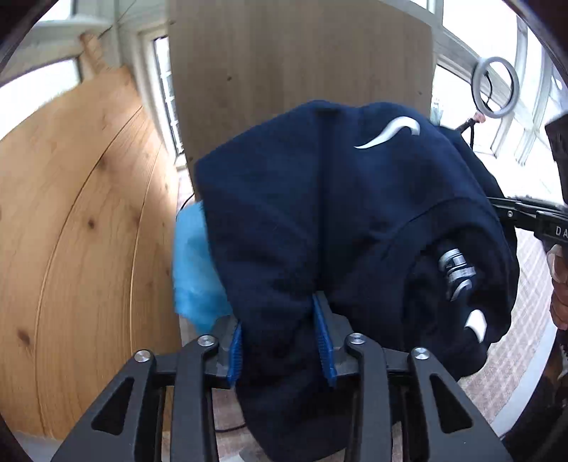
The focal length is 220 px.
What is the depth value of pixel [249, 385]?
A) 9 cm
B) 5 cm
A
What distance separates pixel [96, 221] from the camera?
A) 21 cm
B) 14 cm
B
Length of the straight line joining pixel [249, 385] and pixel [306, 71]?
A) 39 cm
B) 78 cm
A
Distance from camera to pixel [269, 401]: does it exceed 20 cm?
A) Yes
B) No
B
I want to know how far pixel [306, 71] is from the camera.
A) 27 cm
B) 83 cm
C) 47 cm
A
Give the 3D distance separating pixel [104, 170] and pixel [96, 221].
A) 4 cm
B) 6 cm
B
